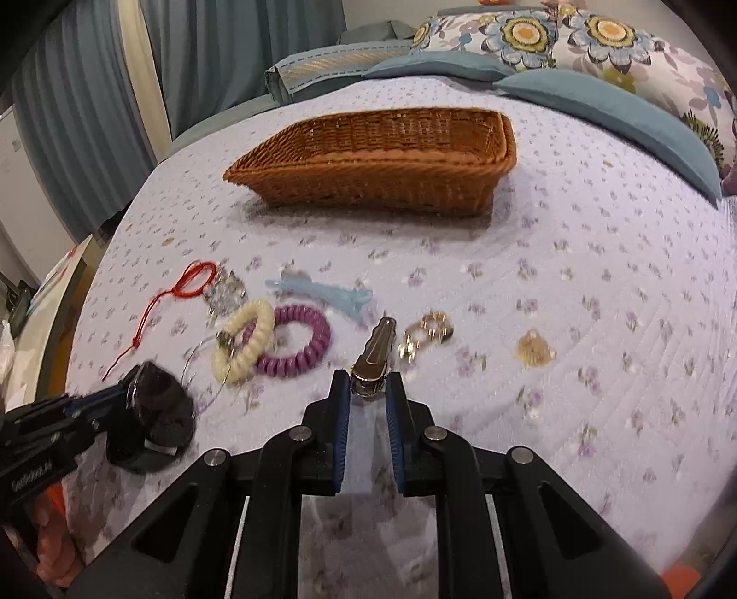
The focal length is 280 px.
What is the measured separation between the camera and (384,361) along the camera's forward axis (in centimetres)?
13.6

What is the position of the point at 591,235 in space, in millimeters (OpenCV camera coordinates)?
(192, -62, 181)

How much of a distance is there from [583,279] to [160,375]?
10.42 inches

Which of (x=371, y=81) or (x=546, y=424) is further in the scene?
(x=371, y=81)

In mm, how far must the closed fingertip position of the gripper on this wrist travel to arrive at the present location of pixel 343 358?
26

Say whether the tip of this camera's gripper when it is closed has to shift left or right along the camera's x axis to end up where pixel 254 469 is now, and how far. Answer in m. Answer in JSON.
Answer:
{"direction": "left", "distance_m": 0.032}

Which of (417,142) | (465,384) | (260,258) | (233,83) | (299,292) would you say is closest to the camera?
(465,384)

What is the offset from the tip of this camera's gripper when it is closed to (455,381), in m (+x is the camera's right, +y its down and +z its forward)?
(0.042, -0.001, 0.000)

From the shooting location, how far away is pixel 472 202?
199mm

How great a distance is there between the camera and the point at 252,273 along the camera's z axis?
21.4 cm

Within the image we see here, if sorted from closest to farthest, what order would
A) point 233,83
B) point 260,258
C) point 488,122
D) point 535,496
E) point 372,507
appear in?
point 535,496 → point 372,507 → point 260,258 → point 488,122 → point 233,83

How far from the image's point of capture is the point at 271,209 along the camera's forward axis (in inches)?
11.27

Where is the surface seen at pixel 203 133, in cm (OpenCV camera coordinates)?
(-81.3, -86.5, 103.9)

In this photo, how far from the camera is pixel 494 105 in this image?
0.487 meters

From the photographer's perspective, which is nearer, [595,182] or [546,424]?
[546,424]

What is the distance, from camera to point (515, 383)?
121 mm

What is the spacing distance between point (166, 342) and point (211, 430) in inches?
3.74

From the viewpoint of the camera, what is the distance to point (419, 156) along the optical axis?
11.66 inches

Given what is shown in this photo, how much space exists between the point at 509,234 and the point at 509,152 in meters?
0.065

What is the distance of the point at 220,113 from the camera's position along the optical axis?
1.445 m

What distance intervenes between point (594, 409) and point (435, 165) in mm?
173

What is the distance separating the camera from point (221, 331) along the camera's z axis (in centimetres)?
16.3

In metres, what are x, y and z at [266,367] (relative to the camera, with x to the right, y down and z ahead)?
(-0.054, 0.032, 0.142)

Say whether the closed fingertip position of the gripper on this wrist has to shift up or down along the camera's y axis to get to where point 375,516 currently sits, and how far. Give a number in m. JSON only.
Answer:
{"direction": "down", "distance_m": 0.047}

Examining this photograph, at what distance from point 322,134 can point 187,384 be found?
35.5 centimetres

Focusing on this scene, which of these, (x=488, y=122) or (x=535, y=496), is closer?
(x=535, y=496)

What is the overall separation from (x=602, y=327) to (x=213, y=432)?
0.232m
